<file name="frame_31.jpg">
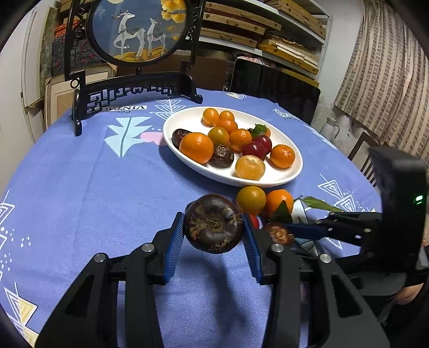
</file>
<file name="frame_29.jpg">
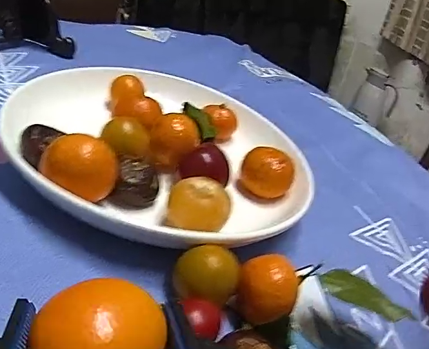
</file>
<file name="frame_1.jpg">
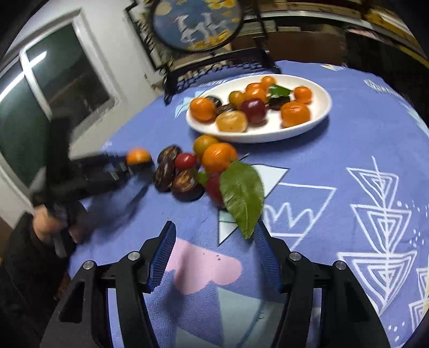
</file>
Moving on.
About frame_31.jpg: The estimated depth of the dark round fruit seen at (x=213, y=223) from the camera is 10.5 centimetres.
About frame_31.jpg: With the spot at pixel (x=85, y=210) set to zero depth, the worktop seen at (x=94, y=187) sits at 2.8 centimetres.
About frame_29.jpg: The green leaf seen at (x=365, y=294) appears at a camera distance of 22.1 centimetres.
